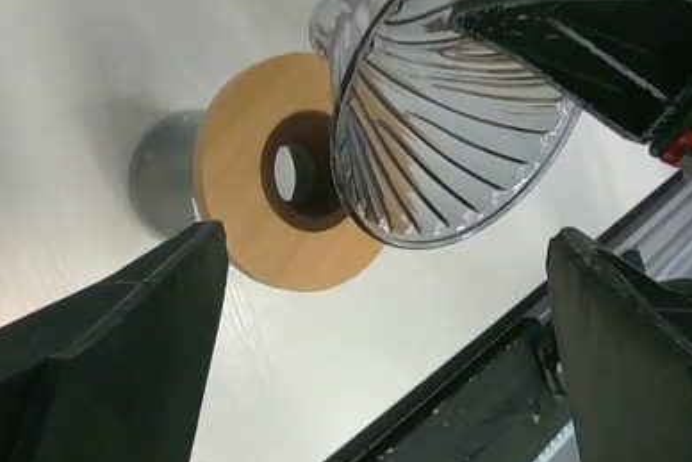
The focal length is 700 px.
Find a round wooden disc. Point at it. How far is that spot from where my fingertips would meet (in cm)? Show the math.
Where the fingertips would meet: at (382, 246), depth ≈ 14.9 cm
Round wooden disc: at (300, 243), depth ≈ 34.2 cm
Forward = object depth − fingertip depth = 34.2 − 14.9 = 19.3 cm
Right of the fingertips ≈ -3.9 cm
Down from the fingertips ≈ 2.3 cm
Straight-line distance = √(forward² + right² + down²) = √(19.3² + (-3.9)² + 2.3²) = 19.8 cm
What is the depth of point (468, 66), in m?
0.264
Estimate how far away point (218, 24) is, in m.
0.475
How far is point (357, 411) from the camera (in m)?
0.533
